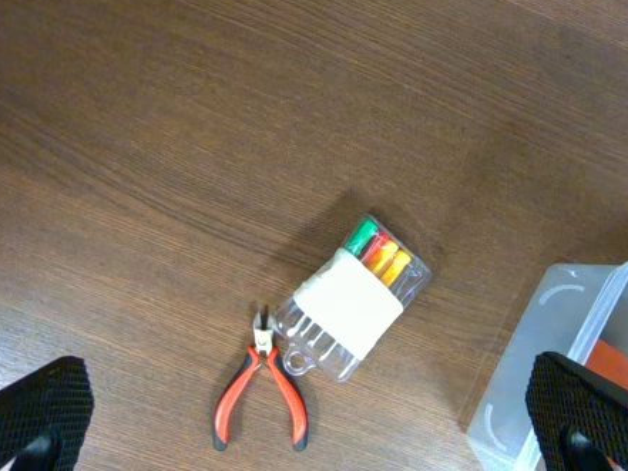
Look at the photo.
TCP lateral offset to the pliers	Left by 39 mm
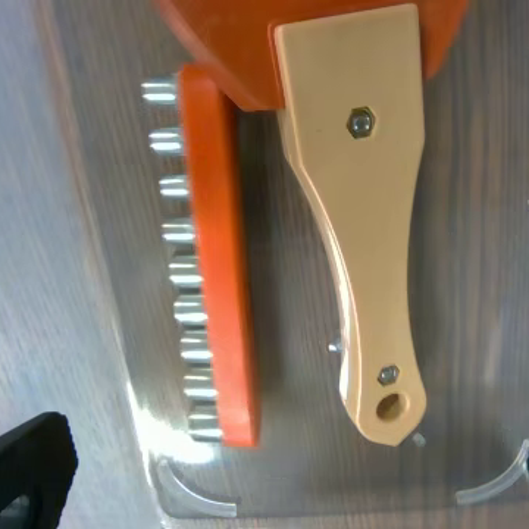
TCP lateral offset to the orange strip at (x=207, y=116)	Left by 22 mm
